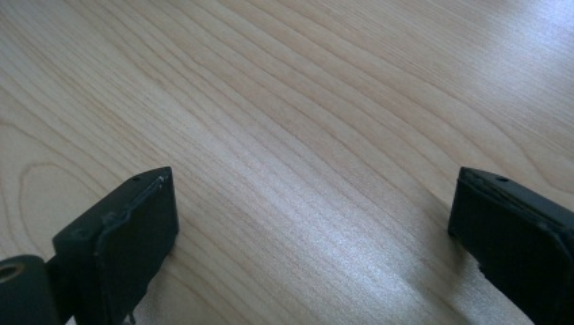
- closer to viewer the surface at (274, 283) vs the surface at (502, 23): The surface at (274, 283)
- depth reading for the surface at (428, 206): 0.10 m
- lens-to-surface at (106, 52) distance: 0.14 m
